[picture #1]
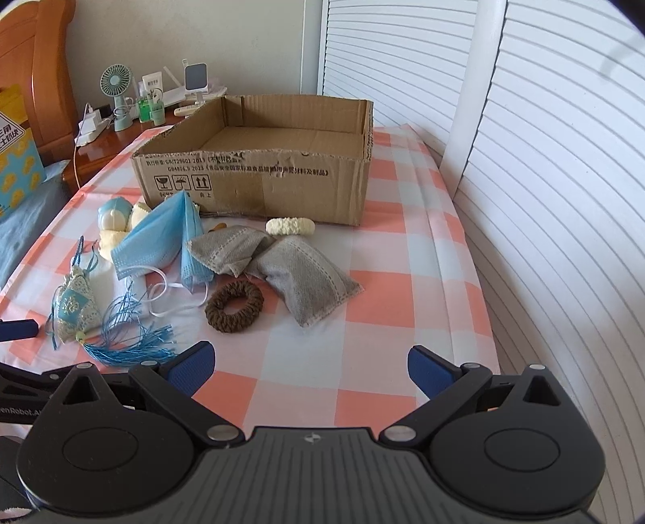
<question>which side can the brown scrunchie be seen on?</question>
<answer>Left</answer>
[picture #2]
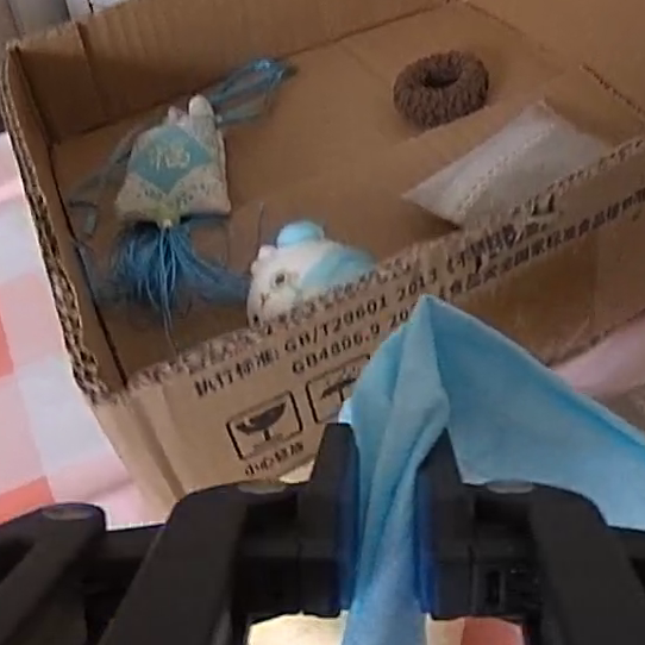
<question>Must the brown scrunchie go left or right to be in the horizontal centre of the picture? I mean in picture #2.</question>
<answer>Left</answer>
